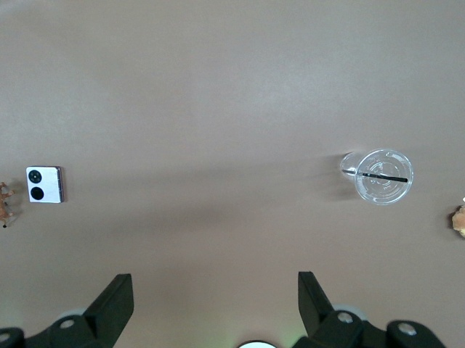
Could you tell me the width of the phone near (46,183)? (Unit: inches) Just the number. 3.3
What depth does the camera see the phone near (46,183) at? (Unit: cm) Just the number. 65.3
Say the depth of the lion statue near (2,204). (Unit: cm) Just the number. 65.8
